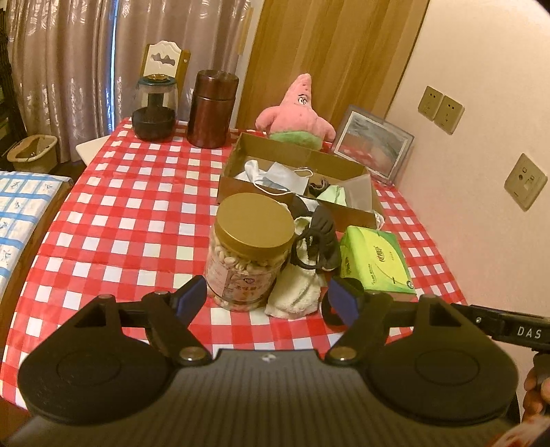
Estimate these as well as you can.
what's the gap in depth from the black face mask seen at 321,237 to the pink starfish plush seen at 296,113 Around 27.5 centimeters
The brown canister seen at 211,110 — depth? Around 58.3 centimeters
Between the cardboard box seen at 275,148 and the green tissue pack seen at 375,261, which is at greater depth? The cardboard box
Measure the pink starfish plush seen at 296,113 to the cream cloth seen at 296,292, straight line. Around 48.3 centimeters
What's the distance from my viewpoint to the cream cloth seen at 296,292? Around 33.8 centimeters
